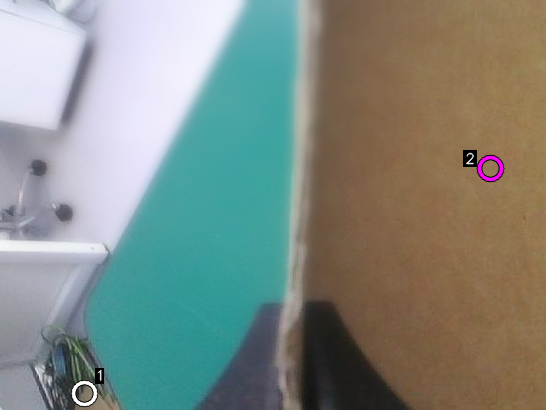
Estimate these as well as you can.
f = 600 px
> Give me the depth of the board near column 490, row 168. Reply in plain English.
The range from the camera to the board near column 490, row 168 is 0.16 m.
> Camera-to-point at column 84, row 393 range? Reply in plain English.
In this image, the depth of the point at column 84, row 393 is roughly 2.14 m.
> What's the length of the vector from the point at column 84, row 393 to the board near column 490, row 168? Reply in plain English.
The point at column 84, row 393 and the board near column 490, row 168 are 2.21 m apart.
